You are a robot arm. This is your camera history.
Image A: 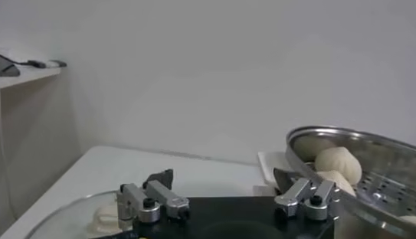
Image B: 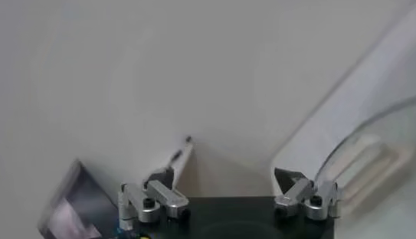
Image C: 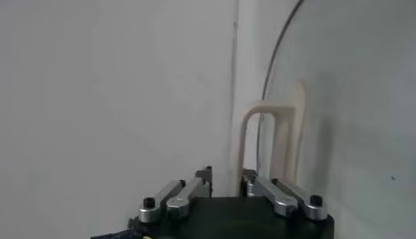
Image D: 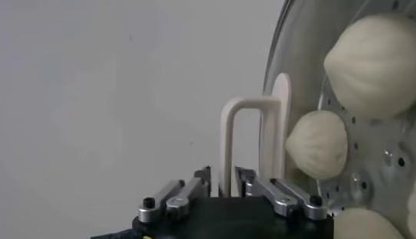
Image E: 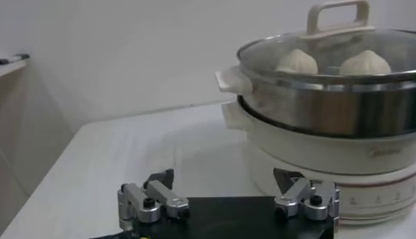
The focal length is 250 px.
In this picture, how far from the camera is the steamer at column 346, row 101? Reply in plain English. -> Estimated at 26.2 centimetres.
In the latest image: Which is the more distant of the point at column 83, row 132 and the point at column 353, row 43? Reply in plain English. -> It's the point at column 83, row 132.
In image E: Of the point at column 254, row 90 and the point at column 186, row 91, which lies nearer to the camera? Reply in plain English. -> The point at column 254, row 90 is closer to the camera.
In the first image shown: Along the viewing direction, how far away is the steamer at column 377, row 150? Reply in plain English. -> 45.7 centimetres, roughly.
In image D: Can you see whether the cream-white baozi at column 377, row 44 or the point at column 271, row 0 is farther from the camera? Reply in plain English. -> The point at column 271, row 0.
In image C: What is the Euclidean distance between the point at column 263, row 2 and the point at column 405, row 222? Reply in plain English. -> About 30.0 centimetres apart.
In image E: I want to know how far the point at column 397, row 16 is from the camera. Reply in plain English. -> 74.7 centimetres from the camera.
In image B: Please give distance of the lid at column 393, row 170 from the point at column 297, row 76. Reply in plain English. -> Best guess: 35.6 centimetres.
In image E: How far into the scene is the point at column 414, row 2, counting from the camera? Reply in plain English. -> It's roughly 73.4 centimetres from the lens.
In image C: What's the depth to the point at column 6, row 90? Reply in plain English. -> Its depth is about 48.9 centimetres.
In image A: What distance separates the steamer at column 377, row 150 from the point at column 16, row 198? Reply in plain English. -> Estimated: 100.3 centimetres.
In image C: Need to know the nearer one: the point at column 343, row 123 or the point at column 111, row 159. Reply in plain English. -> Looks like the point at column 343, row 123.
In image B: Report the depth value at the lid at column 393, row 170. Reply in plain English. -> About 30.5 centimetres from the camera.
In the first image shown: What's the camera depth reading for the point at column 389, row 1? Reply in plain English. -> The depth is 61.4 centimetres.
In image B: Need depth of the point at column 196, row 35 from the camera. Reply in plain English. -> It's 62.4 centimetres away.
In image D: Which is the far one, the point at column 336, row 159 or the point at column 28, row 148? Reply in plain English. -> The point at column 28, row 148 is the more distant one.
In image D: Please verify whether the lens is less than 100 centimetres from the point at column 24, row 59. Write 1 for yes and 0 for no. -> 1
